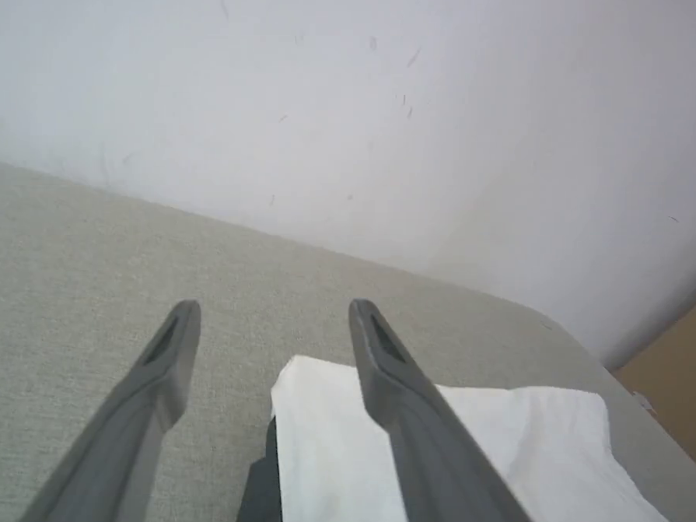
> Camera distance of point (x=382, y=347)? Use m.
approx. 0.090 m
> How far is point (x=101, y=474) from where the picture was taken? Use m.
approx. 0.054 m
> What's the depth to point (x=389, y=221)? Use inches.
approx. 28.1 in
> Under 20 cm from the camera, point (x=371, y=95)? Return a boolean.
false
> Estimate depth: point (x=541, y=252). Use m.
approx. 0.847 m
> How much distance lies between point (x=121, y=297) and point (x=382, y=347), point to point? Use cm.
approx. 25.5 cm
